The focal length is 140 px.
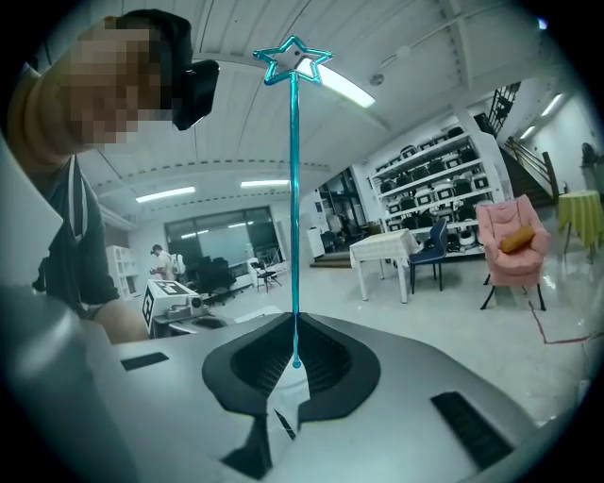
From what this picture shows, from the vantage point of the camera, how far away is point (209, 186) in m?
3.072

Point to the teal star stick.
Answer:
(293,189)

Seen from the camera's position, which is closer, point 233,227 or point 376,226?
point 233,227

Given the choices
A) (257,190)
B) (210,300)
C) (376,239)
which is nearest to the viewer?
(376,239)

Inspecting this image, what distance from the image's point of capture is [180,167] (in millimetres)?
1994

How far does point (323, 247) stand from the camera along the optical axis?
213.17 inches

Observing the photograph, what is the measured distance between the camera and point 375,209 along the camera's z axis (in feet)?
21.868

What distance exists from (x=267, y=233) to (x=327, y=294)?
3398 millimetres

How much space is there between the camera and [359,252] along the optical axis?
64.46 inches

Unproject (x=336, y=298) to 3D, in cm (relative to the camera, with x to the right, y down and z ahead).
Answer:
(55.0, 87.9, 207.7)

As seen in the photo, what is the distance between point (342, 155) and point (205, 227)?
4.528m

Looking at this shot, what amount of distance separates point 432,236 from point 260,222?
15.620 feet

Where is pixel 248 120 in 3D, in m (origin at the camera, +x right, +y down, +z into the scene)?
(-0.764, -1.786, 1.649)

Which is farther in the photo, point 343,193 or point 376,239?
point 343,193

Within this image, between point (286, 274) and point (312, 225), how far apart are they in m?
2.160

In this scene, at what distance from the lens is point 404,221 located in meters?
2.289

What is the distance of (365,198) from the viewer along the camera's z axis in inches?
255.08

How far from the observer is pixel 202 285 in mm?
3257
